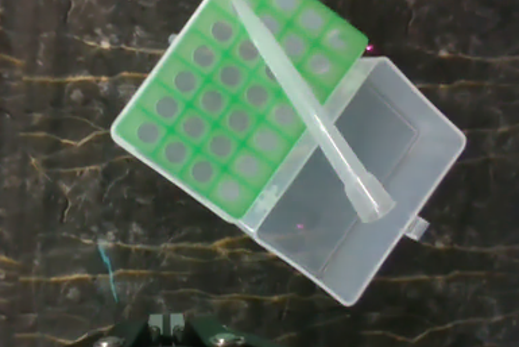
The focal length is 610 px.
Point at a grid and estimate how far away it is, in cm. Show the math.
Position in the image: (210, 123)
Opposite edges: (176, 40), (302, 131)
Span in pixels = √((302 - 176)² + (131 - 40)²) = 155 px
Real span ≈ 8.3 cm
Depth = focal length · real span / span in pixels = 610 · 8.3 / 155 = 32.7 cm
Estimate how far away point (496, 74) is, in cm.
47.3
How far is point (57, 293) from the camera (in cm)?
44.8
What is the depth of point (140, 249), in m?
0.453
